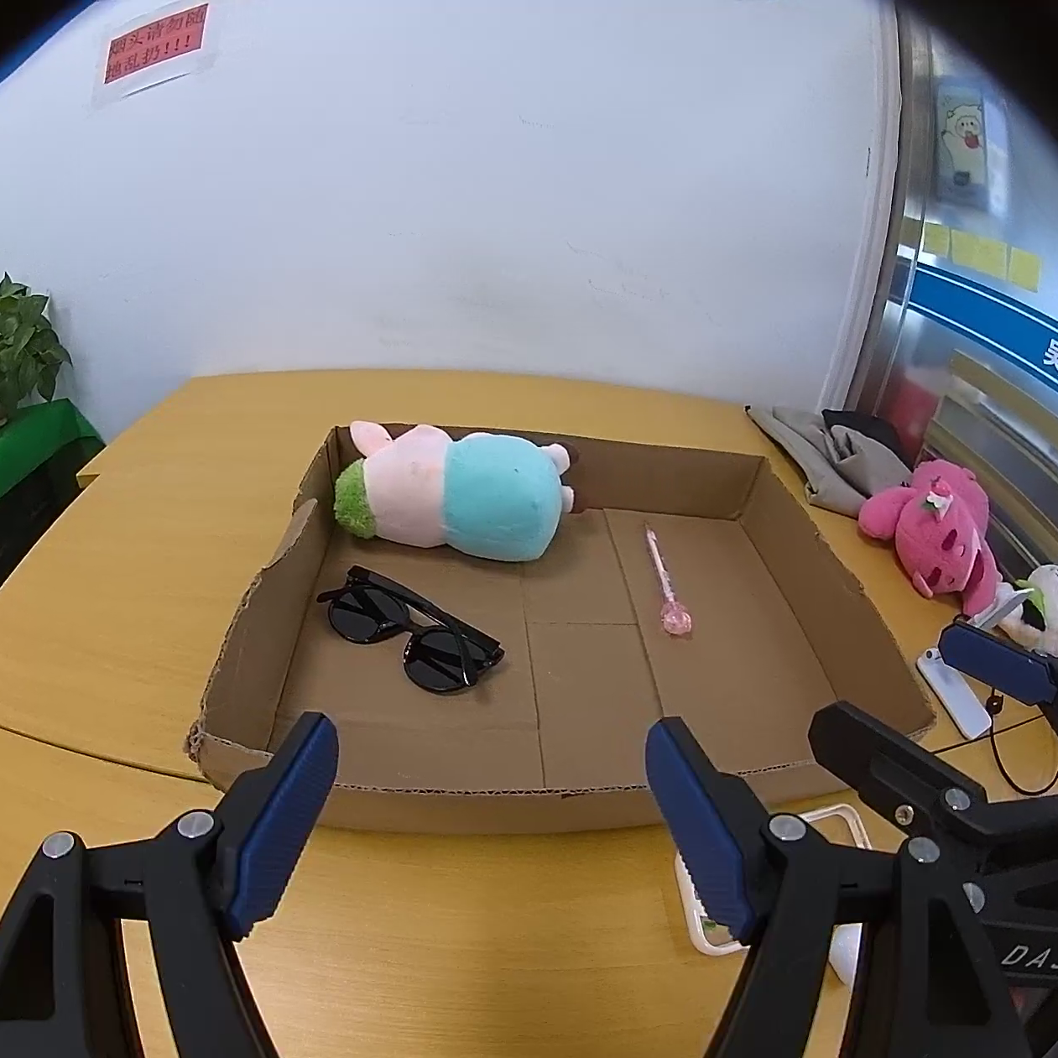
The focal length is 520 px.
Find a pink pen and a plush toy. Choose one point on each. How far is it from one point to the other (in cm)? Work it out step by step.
Pink pen: pixel (675, 615), depth ≈ 39.3 cm
Plush toy: pixel (484, 494), depth ≈ 39.1 cm
Offset across the image ≈ 17.9 cm
Depth offset = 39.3 - 39.1 = 0.2 cm
Total distance = √(offset across the image² + depth offset²) = √(17.9² + 0.2²) = 17.9 cm
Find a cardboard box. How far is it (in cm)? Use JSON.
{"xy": [539, 747], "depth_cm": 30.9}
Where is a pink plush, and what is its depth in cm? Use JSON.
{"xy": [931, 555], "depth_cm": 45.1}
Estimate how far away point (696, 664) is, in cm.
37.3
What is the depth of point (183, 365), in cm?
83.9
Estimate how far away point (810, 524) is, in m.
0.41
